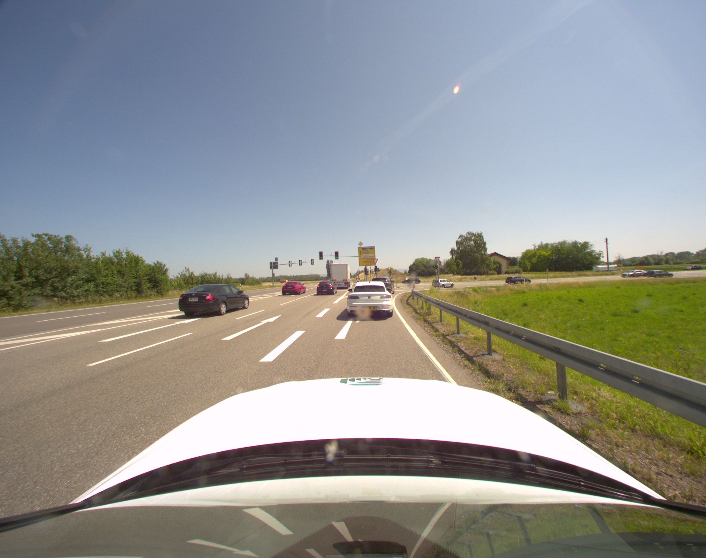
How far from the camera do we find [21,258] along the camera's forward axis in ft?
56.7

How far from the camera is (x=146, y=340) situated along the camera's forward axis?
23.4 ft

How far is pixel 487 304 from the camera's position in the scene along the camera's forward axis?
27562mm

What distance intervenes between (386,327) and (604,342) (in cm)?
1099

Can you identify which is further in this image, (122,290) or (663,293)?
(663,293)

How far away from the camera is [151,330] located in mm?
8690

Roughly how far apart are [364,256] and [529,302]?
76.1 feet

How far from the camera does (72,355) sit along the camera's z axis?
5719 mm

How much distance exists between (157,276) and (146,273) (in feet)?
6.60

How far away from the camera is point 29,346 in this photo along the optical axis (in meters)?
6.76

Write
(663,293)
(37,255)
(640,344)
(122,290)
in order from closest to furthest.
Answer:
1. (640,344)
2. (37,255)
3. (122,290)
4. (663,293)

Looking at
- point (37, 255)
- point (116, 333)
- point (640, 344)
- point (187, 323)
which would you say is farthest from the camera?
point (37, 255)

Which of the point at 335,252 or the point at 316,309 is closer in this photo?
the point at 316,309

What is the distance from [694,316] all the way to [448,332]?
20.9 metres

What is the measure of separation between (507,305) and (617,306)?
26.1ft

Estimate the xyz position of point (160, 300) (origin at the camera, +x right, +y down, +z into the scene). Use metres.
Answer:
(-17.41, 2.04, 23.32)

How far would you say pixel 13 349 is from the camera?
646 cm

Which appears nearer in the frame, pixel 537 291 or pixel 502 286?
pixel 537 291

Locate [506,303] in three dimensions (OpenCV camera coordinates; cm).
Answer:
(1565, 266, 2782)

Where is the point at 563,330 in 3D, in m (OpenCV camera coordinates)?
(11.40, 2.89, 14.68)

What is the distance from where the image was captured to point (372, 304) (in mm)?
9582

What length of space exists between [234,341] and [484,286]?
43.8 metres

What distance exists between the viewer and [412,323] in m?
8.85
